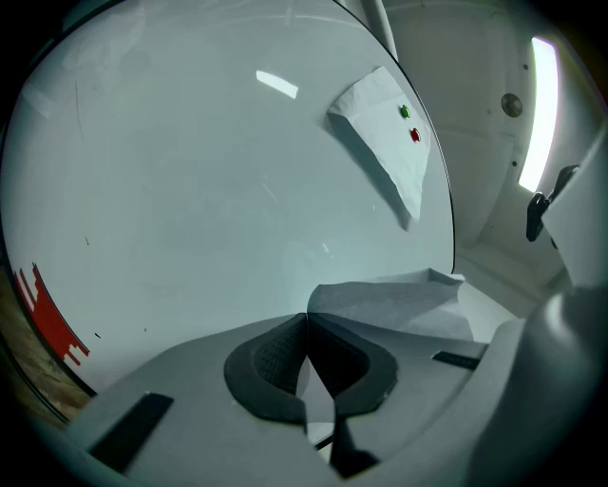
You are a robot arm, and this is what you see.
From this vantage point, how far off is point (268, 252), in cm?
Answer:
11.4 centimetres.
How far into the scene is point (271, 211), counting from the camera, in cm?
Answer:
11.2 centimetres.
Camera-to-point (208, 261) range, in cm?
Answer:
9.5 centimetres.
For this image, determine the depth of point (276, 156). (in cm)
Answer:
10.8 centimetres.
